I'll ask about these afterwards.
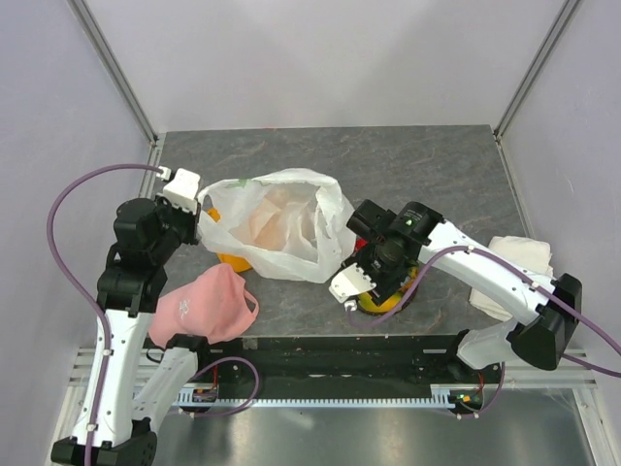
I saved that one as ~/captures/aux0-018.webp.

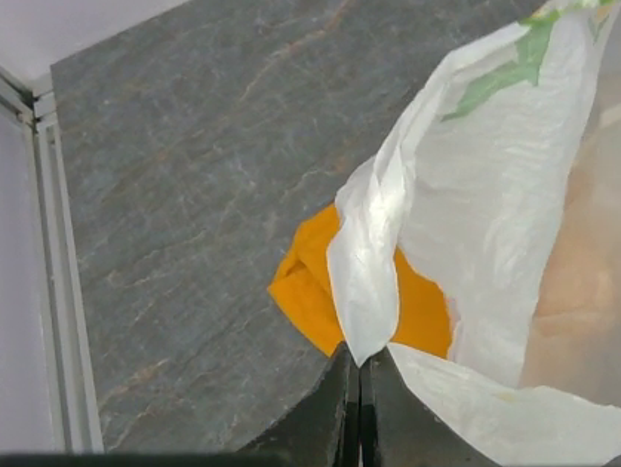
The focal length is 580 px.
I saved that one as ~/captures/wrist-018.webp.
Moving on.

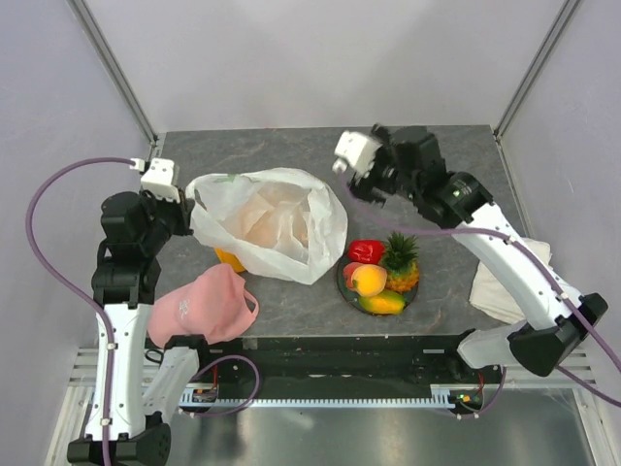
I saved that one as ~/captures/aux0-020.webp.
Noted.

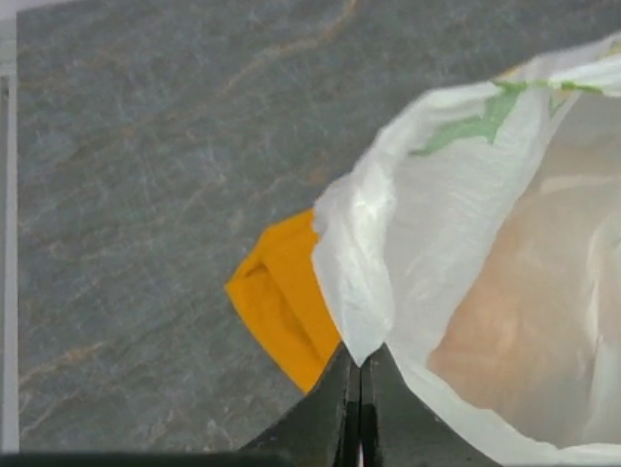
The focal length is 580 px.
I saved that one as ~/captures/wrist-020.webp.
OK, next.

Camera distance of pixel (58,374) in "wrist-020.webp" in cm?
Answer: Approx. 46.2 cm
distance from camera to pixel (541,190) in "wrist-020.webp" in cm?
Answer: Approx. 34.3 cm
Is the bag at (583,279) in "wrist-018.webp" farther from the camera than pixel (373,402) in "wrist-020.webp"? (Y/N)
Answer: Y
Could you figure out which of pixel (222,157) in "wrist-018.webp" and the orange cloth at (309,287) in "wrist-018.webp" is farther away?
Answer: Pixel (222,157) in "wrist-018.webp"
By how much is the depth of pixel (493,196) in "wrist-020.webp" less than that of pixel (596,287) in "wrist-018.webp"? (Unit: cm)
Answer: 13.5 cm
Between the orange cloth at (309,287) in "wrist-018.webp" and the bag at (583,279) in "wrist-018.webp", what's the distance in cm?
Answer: Approx. 20.7 cm
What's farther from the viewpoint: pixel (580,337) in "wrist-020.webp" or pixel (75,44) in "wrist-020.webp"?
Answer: Pixel (75,44) in "wrist-020.webp"
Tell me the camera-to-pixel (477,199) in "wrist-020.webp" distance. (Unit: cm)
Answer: Approx. 20.4 cm
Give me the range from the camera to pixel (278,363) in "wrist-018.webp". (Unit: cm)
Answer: Approx. 45.7 cm
